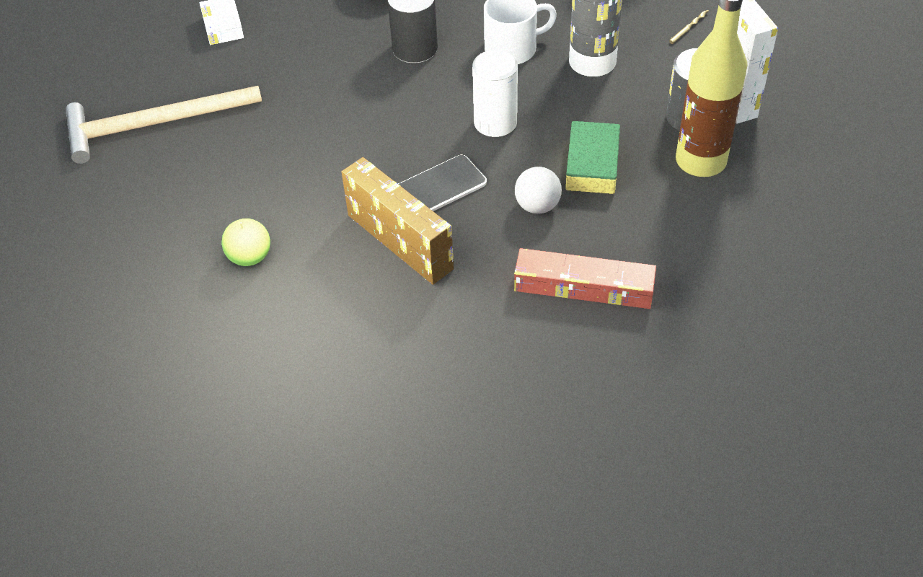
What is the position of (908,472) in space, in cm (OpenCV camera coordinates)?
(53.9, 22.2, 142.3)

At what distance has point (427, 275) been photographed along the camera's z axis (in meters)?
1.615

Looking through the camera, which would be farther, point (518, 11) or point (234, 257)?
point (518, 11)

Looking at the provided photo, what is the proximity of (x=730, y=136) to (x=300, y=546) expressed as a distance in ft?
2.736

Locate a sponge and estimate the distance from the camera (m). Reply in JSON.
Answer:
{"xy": [593, 157], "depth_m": 1.715}

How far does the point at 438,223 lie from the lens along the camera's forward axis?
1568 millimetres

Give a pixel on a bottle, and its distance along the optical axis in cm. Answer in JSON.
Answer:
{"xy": [712, 96], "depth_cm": 161.2}

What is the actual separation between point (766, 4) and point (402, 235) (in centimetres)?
80.6

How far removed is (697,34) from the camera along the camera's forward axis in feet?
6.343

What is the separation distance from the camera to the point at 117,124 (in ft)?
5.935

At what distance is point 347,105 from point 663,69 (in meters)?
0.506

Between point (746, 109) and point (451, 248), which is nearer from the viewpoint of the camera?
point (451, 248)

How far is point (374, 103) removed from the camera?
6.077 feet

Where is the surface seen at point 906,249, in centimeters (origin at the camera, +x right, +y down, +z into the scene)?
(61.9, -5.5, 163.9)

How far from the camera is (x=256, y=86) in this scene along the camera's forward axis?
6.070ft

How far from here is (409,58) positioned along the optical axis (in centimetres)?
189.7

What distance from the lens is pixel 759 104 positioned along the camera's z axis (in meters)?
1.786

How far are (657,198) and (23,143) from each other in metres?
0.970

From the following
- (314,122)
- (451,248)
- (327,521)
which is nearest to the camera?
(327,521)
